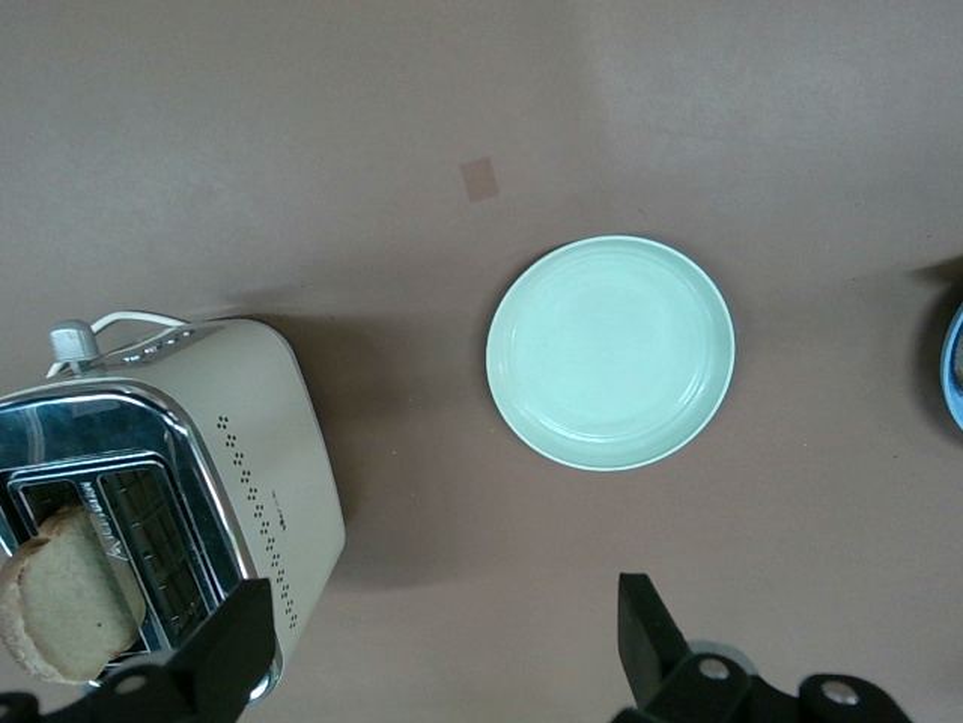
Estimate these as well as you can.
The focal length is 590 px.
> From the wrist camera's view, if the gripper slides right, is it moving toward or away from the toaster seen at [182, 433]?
Away from
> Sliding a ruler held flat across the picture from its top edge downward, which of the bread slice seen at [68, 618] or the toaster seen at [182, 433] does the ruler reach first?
The toaster
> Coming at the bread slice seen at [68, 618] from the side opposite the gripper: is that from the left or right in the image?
Left
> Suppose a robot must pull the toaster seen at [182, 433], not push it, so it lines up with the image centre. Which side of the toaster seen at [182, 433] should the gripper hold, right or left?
Right
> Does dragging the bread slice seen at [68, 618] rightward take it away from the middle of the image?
No
